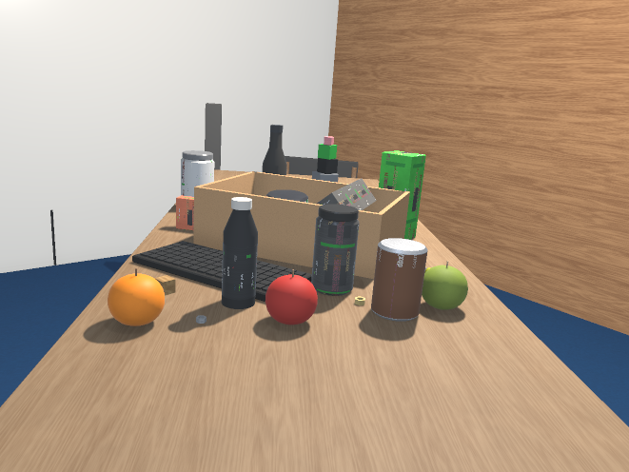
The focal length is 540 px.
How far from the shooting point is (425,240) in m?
1.271

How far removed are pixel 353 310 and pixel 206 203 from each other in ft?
1.321

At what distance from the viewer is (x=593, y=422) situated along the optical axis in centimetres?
58.7

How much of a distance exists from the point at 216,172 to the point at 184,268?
109.6 cm

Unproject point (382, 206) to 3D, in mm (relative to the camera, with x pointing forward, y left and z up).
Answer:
(1208, -150, 66)

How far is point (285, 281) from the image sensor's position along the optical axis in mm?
751

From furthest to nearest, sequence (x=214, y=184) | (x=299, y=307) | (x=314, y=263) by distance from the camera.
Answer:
(x=214, y=184) → (x=314, y=263) → (x=299, y=307)

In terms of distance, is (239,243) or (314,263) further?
(314,263)

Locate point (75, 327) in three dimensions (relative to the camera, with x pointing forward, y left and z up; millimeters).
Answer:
(713, 315, -121)

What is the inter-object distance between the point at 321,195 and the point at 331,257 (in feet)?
1.332

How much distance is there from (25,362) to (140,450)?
219.6cm

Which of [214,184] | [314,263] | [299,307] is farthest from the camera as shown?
[214,184]

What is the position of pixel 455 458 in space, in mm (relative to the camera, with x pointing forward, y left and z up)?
(512, -133, -210)

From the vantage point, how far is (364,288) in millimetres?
933

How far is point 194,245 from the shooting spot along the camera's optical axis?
3.438 ft

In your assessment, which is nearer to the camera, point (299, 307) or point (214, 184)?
point (299, 307)

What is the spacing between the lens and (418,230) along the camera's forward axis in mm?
1354

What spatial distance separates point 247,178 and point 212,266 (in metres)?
0.384

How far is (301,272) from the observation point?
938 mm

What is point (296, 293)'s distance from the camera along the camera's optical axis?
738 millimetres

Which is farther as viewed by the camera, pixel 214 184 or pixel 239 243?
pixel 214 184

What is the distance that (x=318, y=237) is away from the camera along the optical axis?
0.875 metres

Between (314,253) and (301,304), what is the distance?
16.7cm
